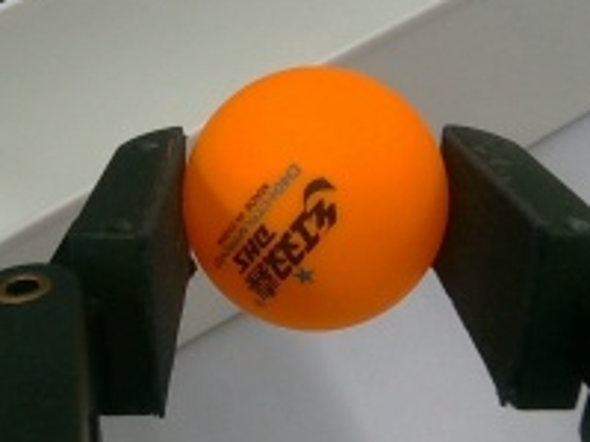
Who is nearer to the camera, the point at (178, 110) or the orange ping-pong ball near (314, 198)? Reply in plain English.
Of the point at (178, 110) and the orange ping-pong ball near (314, 198), the shallower in depth is the orange ping-pong ball near (314, 198).
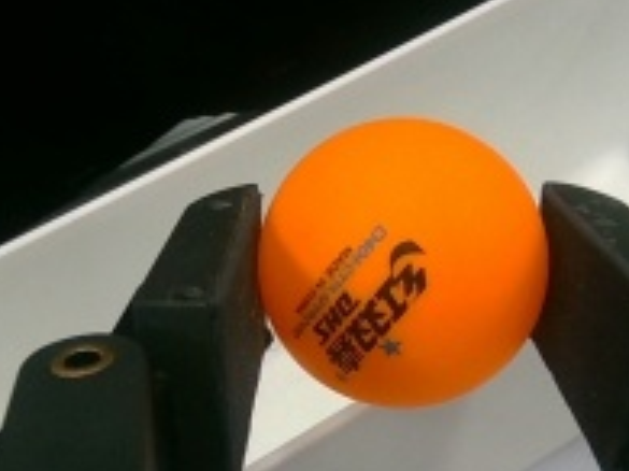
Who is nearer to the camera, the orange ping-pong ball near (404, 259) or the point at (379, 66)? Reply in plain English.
Of the orange ping-pong ball near (404, 259) and the point at (379, 66), the shallower in depth is the orange ping-pong ball near (404, 259).
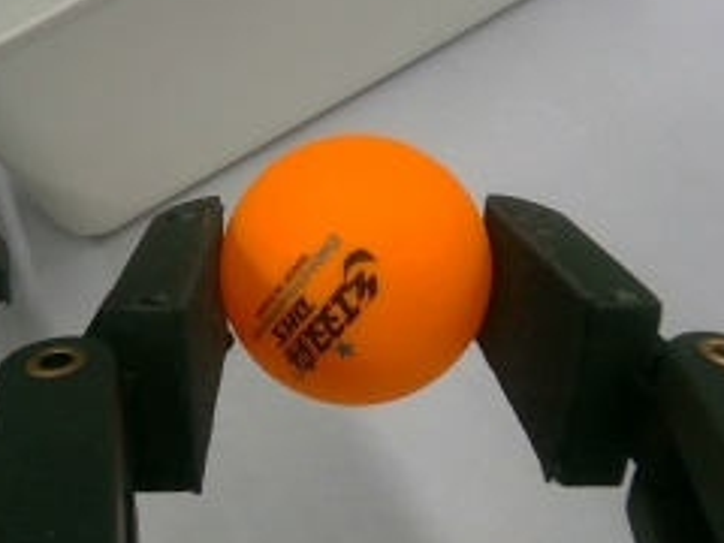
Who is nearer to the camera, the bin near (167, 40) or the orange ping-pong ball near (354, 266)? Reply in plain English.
Of the bin near (167, 40) and the orange ping-pong ball near (354, 266), the shallower in depth is the orange ping-pong ball.
